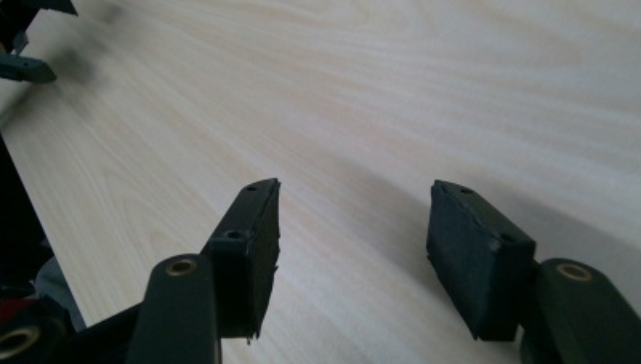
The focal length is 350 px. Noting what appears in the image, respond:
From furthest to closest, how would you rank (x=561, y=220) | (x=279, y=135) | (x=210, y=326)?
1. (x=279, y=135)
2. (x=561, y=220)
3. (x=210, y=326)

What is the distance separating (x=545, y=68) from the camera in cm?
12.8

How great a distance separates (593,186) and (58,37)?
19.93 inches

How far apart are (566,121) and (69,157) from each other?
0.34 m

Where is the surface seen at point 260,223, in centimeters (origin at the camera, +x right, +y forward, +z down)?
(-1.4, 8.0, 1.0)

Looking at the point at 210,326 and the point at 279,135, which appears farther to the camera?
the point at 279,135

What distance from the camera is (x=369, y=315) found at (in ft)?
0.43

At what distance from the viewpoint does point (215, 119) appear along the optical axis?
8.29 inches

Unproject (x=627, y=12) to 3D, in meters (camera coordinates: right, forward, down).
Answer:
(0.107, 0.121, -0.059)

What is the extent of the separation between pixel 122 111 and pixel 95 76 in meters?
0.08

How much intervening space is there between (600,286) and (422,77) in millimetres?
110

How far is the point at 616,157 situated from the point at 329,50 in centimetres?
13.1

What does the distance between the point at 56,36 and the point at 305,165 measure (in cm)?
40.7

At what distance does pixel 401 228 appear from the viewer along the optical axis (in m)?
0.14

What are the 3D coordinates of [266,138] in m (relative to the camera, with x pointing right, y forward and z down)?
(-0.029, 0.185, -0.023)

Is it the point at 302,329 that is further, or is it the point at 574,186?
the point at 302,329

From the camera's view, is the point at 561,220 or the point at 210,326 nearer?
the point at 210,326

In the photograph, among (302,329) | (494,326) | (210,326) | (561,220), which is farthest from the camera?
(302,329)

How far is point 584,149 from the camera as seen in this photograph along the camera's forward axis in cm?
11.5

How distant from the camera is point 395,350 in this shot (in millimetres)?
124

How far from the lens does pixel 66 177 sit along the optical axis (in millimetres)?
282

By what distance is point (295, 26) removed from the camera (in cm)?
20.1

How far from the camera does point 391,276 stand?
5.23 inches
